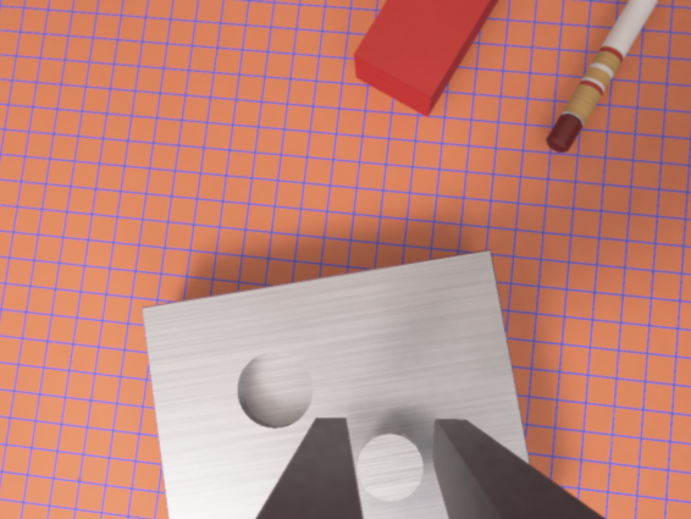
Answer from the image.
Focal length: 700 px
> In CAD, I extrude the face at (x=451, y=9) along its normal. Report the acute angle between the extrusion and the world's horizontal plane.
90 deg
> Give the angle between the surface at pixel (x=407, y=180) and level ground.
0 deg
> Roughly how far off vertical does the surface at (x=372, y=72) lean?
1 deg
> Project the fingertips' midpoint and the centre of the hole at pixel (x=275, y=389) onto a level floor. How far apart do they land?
3 cm
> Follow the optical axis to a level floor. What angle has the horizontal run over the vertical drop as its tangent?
9 deg
